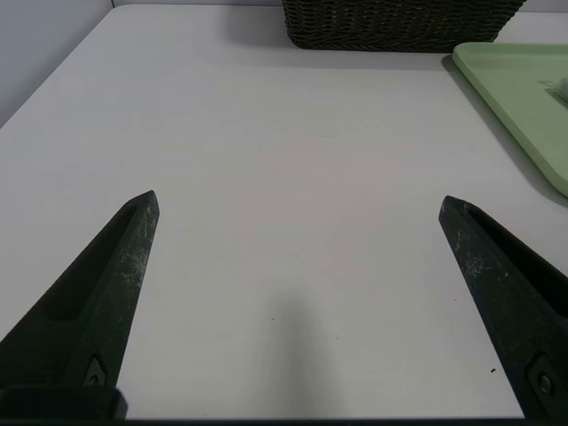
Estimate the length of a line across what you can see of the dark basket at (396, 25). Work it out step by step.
Actual size ~ 23.3 cm
Opposite edges: (286, 26), (503, 26)
Apparent size = 503 - 286 = 217 px
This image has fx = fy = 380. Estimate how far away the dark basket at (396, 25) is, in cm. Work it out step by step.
Depth = focal length * actual size / apparent size = 380 * 23.3 / 217 = 40.8 cm
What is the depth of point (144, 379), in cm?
17.3
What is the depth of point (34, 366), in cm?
6.4
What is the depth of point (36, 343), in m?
0.068
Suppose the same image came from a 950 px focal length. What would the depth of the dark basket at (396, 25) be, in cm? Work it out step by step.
Depth = focal length * actual size / apparent size = 950 * 23.3 / 217 = 102.0 cm
